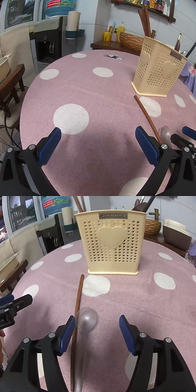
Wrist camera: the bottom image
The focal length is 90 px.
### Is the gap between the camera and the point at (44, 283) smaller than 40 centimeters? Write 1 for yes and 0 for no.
1

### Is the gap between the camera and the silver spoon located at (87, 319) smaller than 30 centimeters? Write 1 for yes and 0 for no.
1

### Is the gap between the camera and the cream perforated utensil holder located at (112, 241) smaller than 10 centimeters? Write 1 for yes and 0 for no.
0

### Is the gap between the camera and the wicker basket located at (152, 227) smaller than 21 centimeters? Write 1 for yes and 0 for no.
0

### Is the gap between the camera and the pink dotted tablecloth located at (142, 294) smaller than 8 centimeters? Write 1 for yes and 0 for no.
0

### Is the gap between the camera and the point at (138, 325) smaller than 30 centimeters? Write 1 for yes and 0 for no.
1

